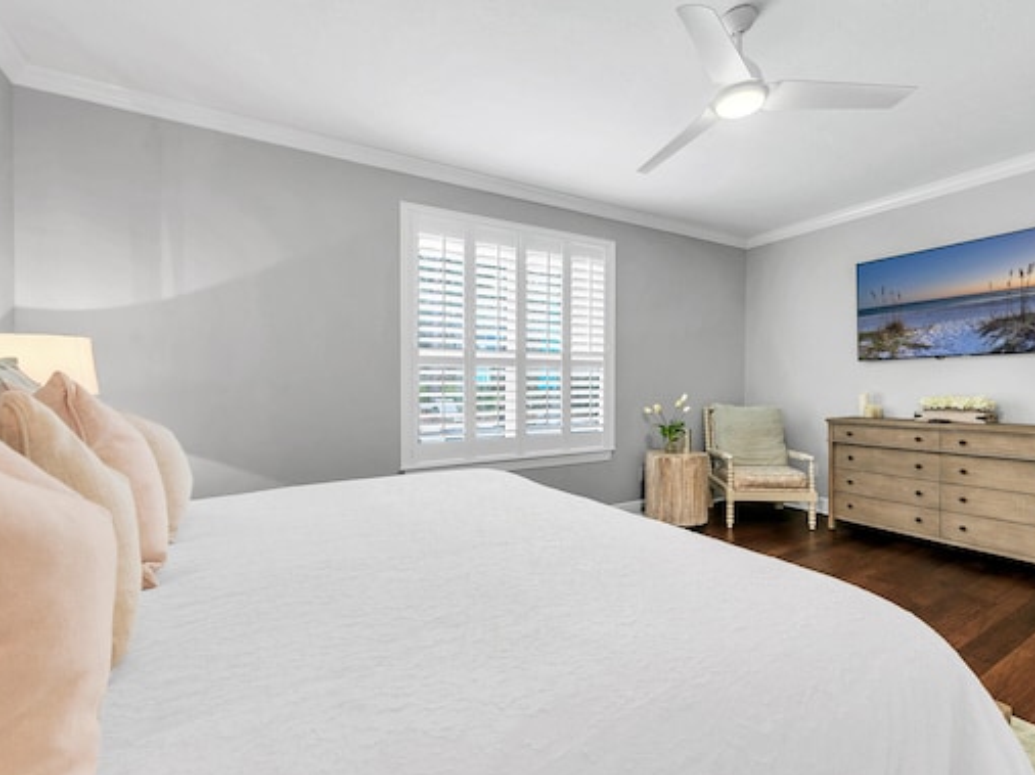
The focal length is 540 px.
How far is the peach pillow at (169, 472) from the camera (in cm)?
158.2
